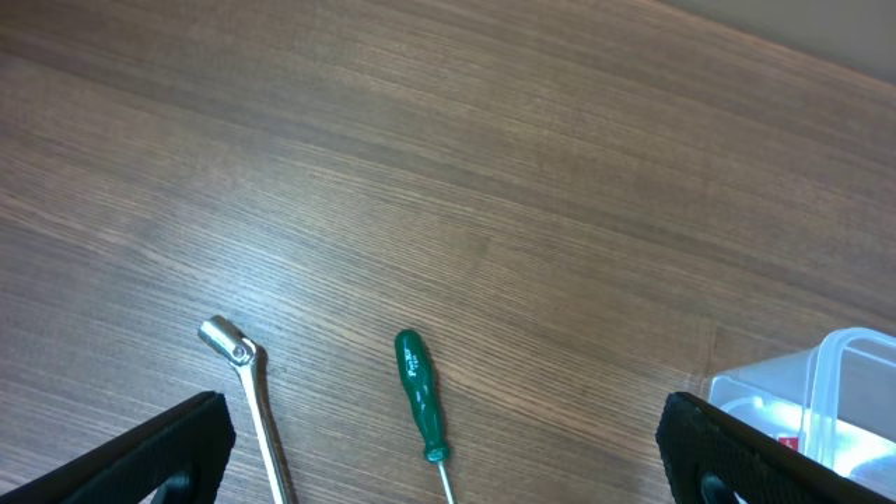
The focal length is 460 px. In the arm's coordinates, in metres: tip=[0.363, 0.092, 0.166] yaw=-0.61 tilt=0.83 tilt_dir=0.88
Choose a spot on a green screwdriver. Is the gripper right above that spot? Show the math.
Green screwdriver: at (415, 364)
Spot straight below the gripper: (417, 423)
Error right in the picture ≈ -0.002 m
Error up in the picture ≈ 0.031 m
Picture right, in the arm's axes = (cos(yaw), sin(yaw)) = (cos(-0.61), sin(-0.61)) = (0.820, -0.573)
Picture up, in the arm's axes = (-sin(yaw), cos(yaw)) = (0.573, 0.820)
Move = error right · picture right + error up · picture up = -0.002 · (0.820, -0.573) + 0.031 · (0.573, 0.820) = (0.016, 0.027) m
Target = tip + move = (0.363, 0.092) + (0.016, 0.027) = (0.379, 0.119) m
Length of the move = √(0.016² + 0.027²) = 0.031 m
Lined up (within 0.02 m)? 0.031 ≥ 0.02, so no
